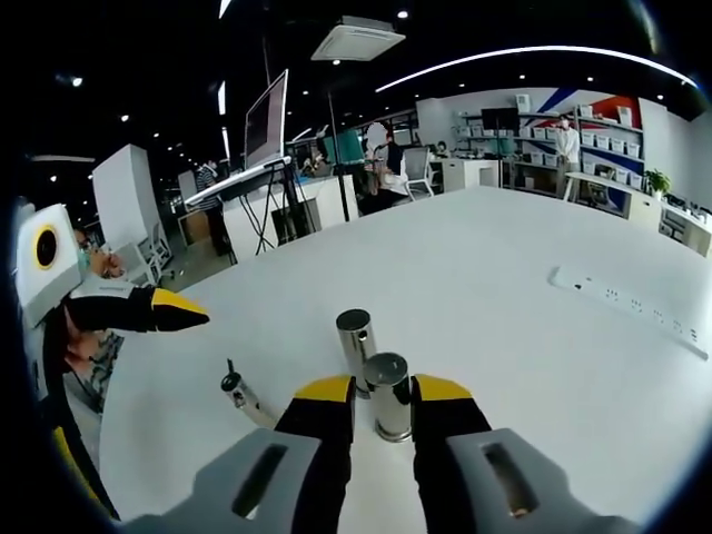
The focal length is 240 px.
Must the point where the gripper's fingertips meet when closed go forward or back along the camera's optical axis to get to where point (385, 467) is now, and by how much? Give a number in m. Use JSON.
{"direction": "back", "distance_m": 0.026}

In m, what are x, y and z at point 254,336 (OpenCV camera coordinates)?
(-0.122, 0.067, 0.220)

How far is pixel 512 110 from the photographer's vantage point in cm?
248.4

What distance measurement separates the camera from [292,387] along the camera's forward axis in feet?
0.53

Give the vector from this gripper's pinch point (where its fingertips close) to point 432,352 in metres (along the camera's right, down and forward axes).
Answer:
(0.046, 0.002, 0.051)

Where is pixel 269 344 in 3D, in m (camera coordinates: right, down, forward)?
(-0.097, 0.070, 0.207)

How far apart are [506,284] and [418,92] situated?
6.38m

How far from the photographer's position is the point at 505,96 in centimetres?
339.6

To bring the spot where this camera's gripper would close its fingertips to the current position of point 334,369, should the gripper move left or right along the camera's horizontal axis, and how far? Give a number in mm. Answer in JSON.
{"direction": "left", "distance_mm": 32}

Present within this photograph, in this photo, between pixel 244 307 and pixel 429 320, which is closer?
pixel 429 320

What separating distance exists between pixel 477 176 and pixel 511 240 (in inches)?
133.58

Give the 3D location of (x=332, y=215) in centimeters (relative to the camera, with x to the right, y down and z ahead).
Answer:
(-33.7, -51.1, 204.2)

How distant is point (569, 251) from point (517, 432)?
323mm

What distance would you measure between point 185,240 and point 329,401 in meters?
5.34

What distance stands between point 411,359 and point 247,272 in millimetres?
326

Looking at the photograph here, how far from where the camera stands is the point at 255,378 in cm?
16.9

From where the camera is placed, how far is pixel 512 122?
2.60 m

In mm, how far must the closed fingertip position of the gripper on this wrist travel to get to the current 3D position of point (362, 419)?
36

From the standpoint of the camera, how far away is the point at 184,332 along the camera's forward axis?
23.4 cm

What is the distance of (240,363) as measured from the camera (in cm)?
18.6

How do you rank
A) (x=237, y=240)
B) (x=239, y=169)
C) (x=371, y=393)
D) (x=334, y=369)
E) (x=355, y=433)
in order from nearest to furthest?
(x=371, y=393) → (x=355, y=433) → (x=334, y=369) → (x=237, y=240) → (x=239, y=169)

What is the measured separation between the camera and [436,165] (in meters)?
3.35

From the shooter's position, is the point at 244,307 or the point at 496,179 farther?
the point at 496,179

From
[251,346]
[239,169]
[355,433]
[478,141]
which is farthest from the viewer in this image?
[478,141]

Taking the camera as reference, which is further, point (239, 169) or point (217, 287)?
point (239, 169)

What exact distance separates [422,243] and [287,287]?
0.22 m

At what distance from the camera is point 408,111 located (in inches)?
193.48
